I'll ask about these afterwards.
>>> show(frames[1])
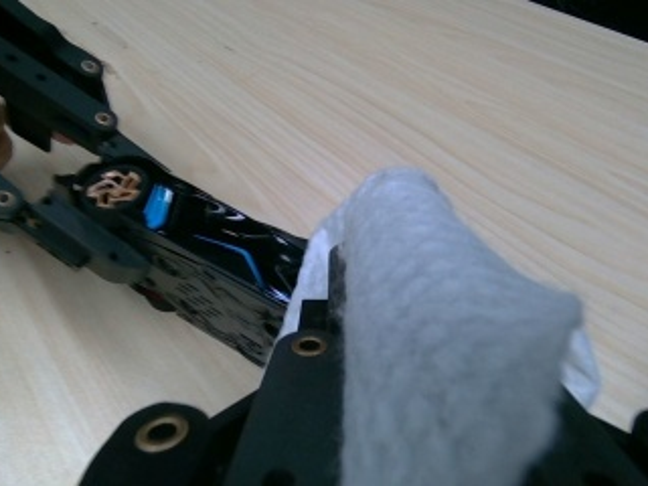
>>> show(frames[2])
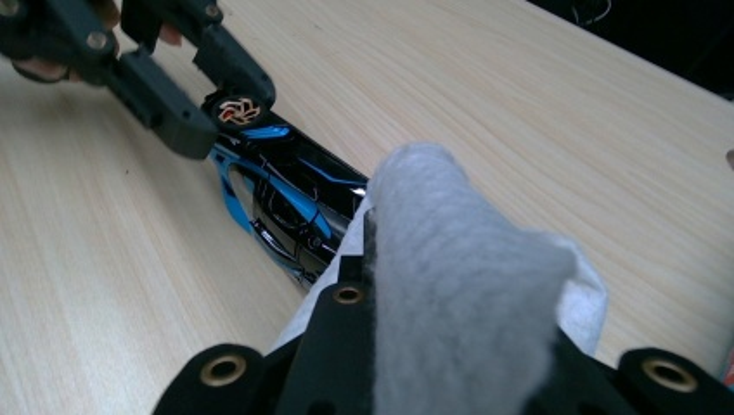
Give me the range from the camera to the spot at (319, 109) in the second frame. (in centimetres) The camera is 26.2 cm from the spot at (319, 109) in the second frame.
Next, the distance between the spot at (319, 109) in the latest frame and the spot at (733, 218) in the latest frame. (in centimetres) Estimated: 27.9 cm.
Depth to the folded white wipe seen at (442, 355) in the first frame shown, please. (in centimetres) 6.4 cm, roughly.
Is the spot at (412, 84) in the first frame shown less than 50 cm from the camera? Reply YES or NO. YES
